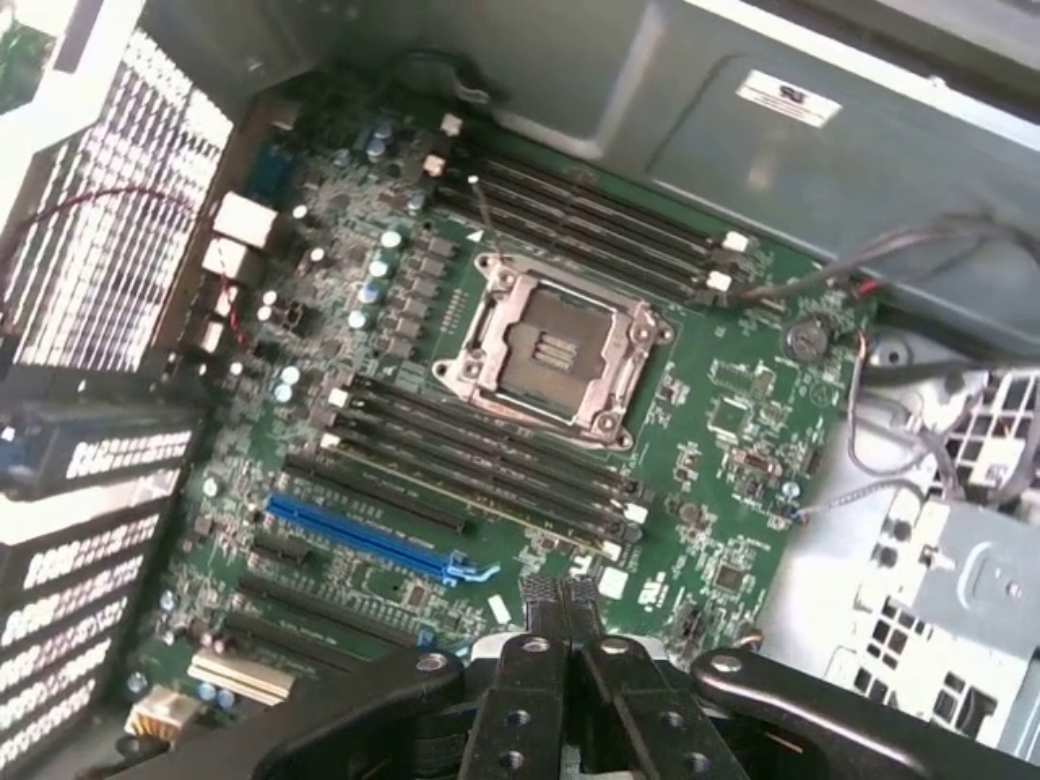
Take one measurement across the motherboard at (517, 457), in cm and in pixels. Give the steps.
True span ≈ 30.0 cm
Endpoints: (216, 379), (797, 531)
Span in pixels = sqrt((797 - 216)^2 + (531 - 379)^2) = 601 px
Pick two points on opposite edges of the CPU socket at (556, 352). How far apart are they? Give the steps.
True span ≈ 8.5 cm
Endpoints: (473, 321), (636, 383)
Span in pixels = sqrt((636 - 473)^2 + (383 - 321)^2) = 174 px
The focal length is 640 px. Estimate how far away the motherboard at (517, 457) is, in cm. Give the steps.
Distance from the camera = focal length * true span / span in pixels = 640 * 30.0 / 601 = 31.9 cm
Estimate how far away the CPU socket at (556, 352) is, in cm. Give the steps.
Distance from the camera = focal length * true span / span in pixels = 640 * 8.5 / 174 = 31.3 cm
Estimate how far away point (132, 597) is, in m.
0.300
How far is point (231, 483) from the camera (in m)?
0.311
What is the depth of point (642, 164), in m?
0.298
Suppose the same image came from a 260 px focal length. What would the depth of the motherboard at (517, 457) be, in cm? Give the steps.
Distance from the camera = focal length * true span / span in pixels = 260 * 30.0 / 601 = 13.0 cm
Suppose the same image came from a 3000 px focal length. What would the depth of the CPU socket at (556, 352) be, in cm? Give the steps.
Distance from the camera = focal length * true span / span in pixels = 3000 * 8.5 / 174 = 146.6 cm
